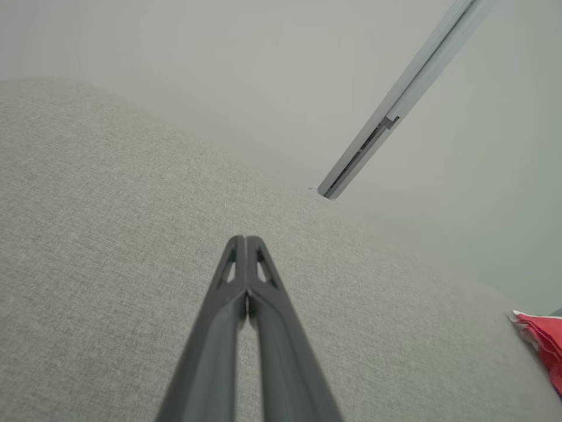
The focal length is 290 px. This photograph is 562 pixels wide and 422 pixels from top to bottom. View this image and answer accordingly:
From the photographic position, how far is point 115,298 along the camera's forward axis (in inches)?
6.48

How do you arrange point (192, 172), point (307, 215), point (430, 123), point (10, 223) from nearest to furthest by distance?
point (10, 223) < point (192, 172) < point (307, 215) < point (430, 123)

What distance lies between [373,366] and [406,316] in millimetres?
98

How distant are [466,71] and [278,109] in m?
0.431

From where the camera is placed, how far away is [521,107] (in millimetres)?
721

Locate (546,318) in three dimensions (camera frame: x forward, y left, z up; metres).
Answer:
(0.453, -0.407, -0.165)

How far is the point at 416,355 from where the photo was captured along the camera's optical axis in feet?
0.882

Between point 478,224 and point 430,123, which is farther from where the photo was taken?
point 478,224

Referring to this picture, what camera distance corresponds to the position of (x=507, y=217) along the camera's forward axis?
34.86 inches

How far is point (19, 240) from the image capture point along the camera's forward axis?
160mm

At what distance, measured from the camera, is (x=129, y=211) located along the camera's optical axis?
223 mm

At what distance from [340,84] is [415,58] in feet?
0.550

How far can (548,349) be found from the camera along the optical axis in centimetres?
40.3

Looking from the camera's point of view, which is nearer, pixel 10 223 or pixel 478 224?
pixel 10 223

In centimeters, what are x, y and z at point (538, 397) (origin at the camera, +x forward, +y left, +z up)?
(33.1, -29.8, -21.5)

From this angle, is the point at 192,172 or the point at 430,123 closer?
the point at 192,172

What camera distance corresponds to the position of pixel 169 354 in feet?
0.515

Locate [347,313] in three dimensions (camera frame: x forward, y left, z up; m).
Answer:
(0.262, -0.060, -0.093)

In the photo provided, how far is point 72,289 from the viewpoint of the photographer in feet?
0.511

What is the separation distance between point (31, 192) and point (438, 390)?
0.365 metres

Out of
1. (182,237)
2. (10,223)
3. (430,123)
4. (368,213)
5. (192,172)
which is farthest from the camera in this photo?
(368,213)

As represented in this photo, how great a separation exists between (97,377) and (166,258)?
0.090m

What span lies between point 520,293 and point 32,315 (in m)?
1.358
